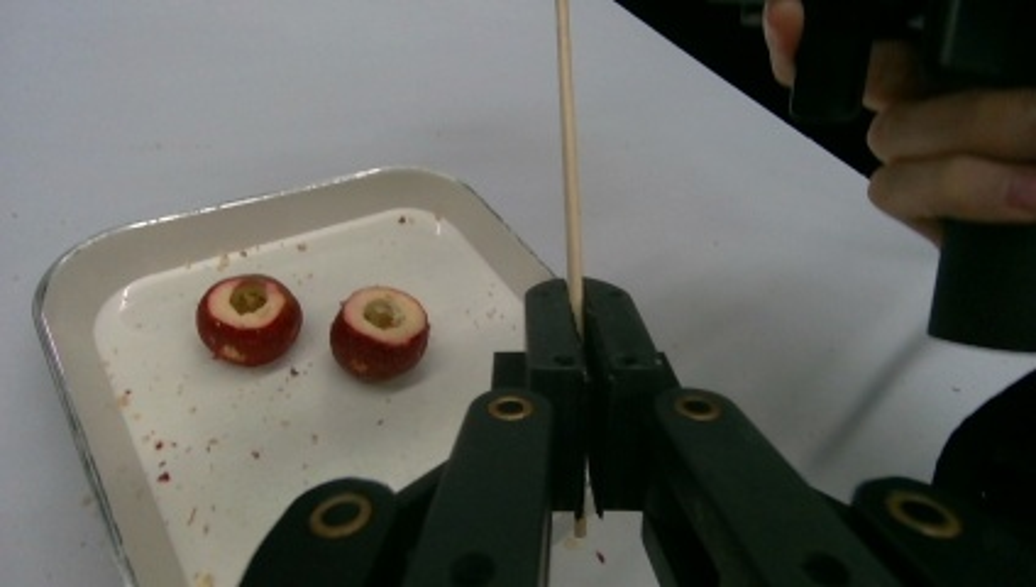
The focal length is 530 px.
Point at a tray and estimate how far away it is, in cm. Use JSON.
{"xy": [211, 436], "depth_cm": 15.0}
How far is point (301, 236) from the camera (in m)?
0.209
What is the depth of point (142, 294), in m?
0.174
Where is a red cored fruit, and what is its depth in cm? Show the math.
Position in the image: (250, 311)
Edge pixels: (249, 275), (249, 365)
Span in the image = 365 - 275 = 90 px
Actual span ≈ 2.8 cm
Depth = focal length × actual span / span in the image = 530 × 2.8 / 90 = 16.5 cm
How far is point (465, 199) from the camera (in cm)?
23.1
